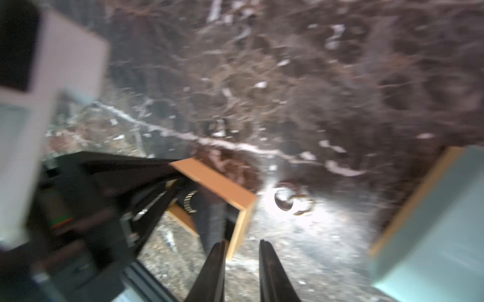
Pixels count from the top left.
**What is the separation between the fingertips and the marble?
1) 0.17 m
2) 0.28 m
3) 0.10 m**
3

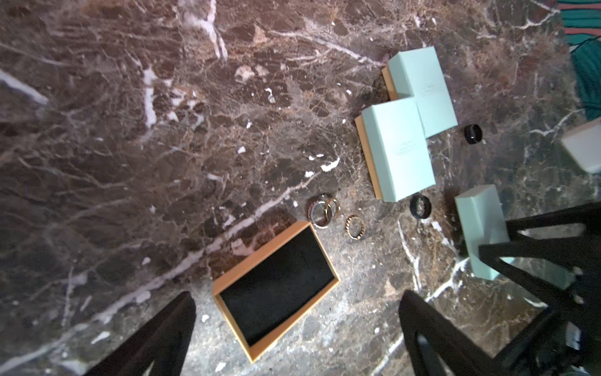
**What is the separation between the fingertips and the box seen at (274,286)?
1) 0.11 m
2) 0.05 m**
2

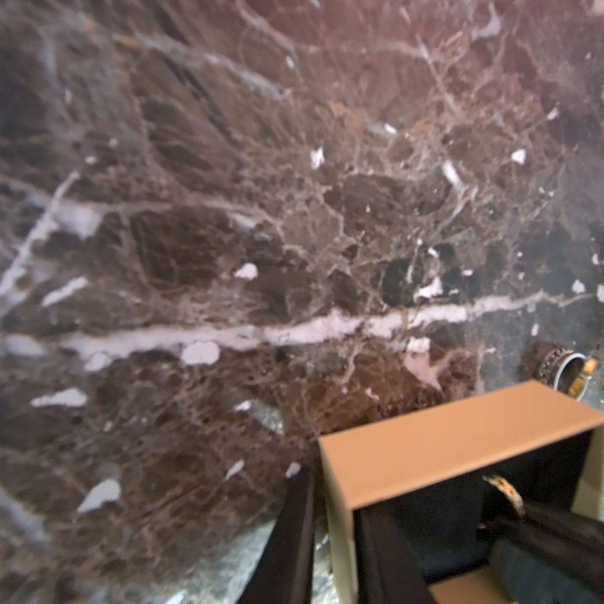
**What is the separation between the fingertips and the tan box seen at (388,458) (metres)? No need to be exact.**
0.02 m

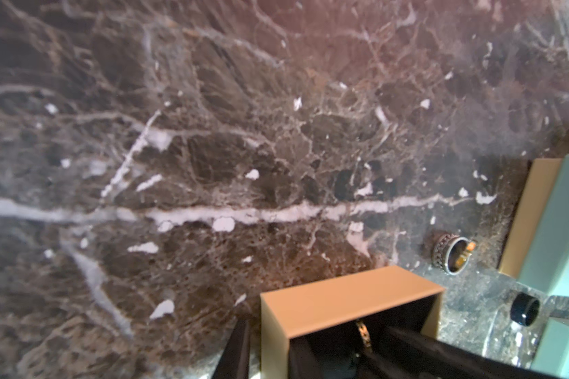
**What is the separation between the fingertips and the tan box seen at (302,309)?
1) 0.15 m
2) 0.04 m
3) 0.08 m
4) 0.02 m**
4

